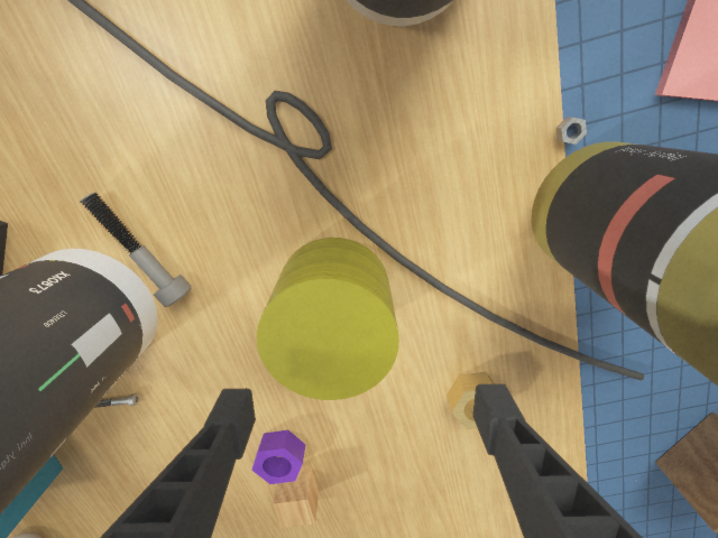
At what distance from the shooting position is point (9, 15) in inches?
5.76

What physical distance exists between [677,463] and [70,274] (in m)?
0.330

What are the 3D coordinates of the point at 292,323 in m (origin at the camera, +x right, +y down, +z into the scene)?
(-0.025, 0.020, 0.143)

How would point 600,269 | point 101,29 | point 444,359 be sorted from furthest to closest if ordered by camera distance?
point 444,359 → point 101,29 → point 600,269

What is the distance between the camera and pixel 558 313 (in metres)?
0.197

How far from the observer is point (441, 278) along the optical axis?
0.620ft

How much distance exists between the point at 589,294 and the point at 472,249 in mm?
65

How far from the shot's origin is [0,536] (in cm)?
19.3

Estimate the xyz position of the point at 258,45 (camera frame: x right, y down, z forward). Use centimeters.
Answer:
(-3.9, -8.7, 15.1)

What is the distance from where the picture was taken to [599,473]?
0.240 m

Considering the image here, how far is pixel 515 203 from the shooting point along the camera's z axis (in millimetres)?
175

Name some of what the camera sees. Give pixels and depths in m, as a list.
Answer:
- nut (465,393): 0.199 m
- cube (296,500): 0.219 m
- cylinder (330,322): 0.143 m
- bolt (138,252): 0.171 m

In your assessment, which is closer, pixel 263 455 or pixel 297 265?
pixel 297 265

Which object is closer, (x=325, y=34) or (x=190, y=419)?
(x=325, y=34)

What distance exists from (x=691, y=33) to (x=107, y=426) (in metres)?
0.334

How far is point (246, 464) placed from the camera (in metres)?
0.235

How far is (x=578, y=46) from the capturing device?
0.498 feet

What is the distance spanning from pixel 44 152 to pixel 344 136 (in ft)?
0.422
